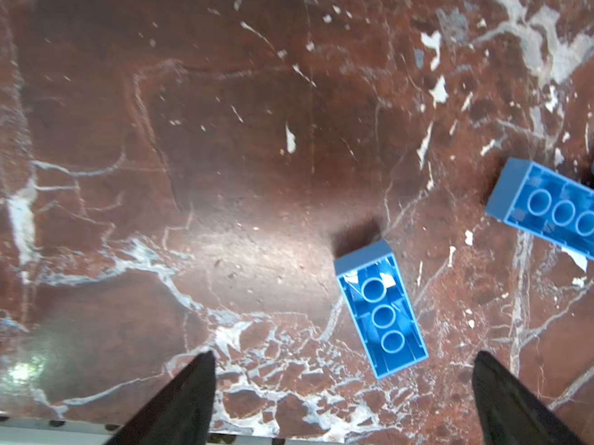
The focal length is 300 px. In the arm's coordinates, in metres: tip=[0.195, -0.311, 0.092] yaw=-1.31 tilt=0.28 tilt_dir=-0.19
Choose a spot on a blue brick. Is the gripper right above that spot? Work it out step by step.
Blue brick: at (538, 201)
Where the gripper would land: (320, 258)
Error right in the image ≈ 0.116 m
Error up in the image ≈ 0.033 m
Image right, in the arm's axes = (cos(yaw), sin(yaw)) = (cos(-1.31), sin(-1.31)) = (0.258, -0.966)
Image up, in the arm's axes = (-sin(yaw), cos(yaw)) = (0.966, 0.258)
Move = error right × image right + error up × image up = 0.116 × (0.258, -0.966) + 0.033 × (0.966, 0.258) = (0.062, -0.104) m
Target = tip + move = (0.195, -0.311) + (0.062, -0.104) = (0.257, -0.415) m
Distance to move = √(0.062² + (-0.104)²) = 0.121 m
Lined up (within 0.02 m)? 0.121 ≥ 0.02, so no
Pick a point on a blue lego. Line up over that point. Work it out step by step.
Blue lego: at (366, 270)
Where the gripper would land: (320, 258)
Error right in the image ≈ 0.023 m
Error up in the image ≈ 0.000 m
Image right, in the arm's axes = (cos(yaw), sin(yaw)) = (cos(-1.31), sin(-1.31)) = (0.258, -0.966)
Image up, in the arm's axes = (-sin(yaw), cos(yaw)) = (0.966, 0.258)
Move = error right × image right + error up × image up = 0.023 × (0.258, -0.966) + 0.000 × (0.966, 0.258) = (0.006, -0.022) m
Target = tip + move = (0.195, -0.311) + (0.006, -0.022) = (0.201, -0.333) m
Distance to move = √(0.006² + (-0.022)²) = 0.023 m
Lined up to begin with (within 0.02 m)? 0.023 ≥ 0.02, so no
